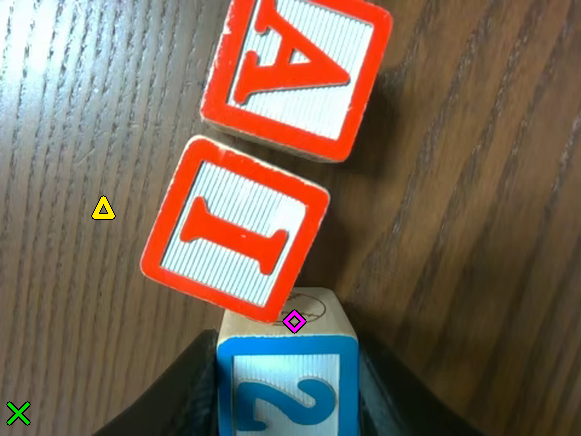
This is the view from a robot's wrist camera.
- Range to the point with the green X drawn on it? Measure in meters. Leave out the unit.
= 0.110
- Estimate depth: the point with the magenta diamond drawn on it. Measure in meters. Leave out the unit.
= 0.085
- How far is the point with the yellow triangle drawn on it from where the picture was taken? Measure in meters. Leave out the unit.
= 0.103
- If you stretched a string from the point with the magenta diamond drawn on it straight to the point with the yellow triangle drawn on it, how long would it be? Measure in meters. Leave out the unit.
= 0.060
